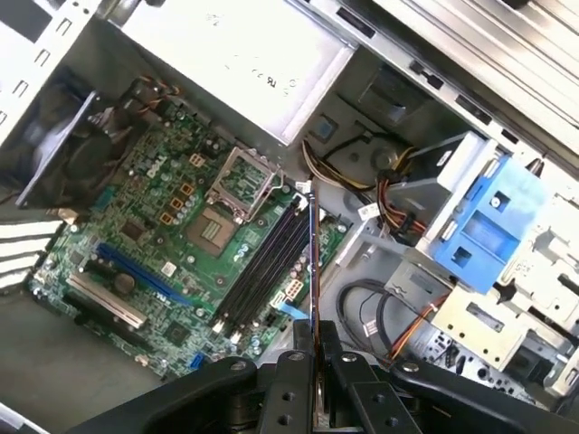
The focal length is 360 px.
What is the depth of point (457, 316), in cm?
23.6
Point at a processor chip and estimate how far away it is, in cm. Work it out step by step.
Pixel: (212, 231)
Endpoints: (195, 220), (228, 242)
Size in the image = √((228 − 195)² + (242 − 220)²) = 40 px
Real size ≈ 4.1 cm
Distance = focal length × real size / size in the image = 360 × 4.1 / 40 = 36.9 cm
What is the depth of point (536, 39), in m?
0.392
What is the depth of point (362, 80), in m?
0.284
